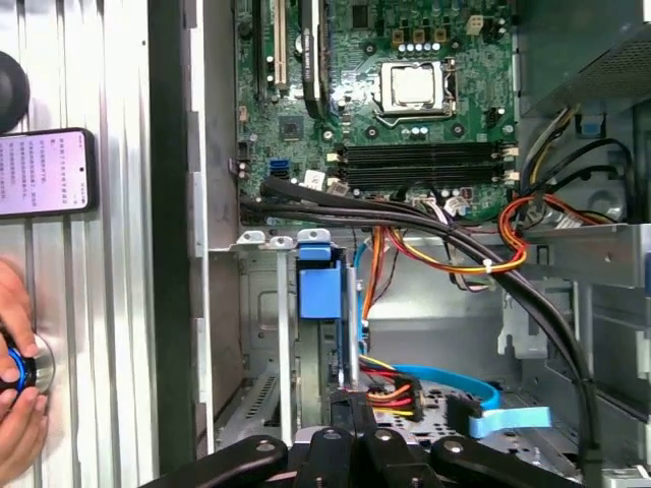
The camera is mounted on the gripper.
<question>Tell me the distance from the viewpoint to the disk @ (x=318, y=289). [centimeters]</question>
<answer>approximately 21.6 cm</answer>
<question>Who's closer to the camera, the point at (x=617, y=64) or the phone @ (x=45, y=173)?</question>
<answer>the point at (x=617, y=64)</answer>
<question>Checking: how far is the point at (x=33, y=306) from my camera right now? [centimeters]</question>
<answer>approximately 38.7 cm</answer>
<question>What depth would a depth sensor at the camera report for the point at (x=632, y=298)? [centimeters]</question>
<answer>approximately 27.6 cm</answer>
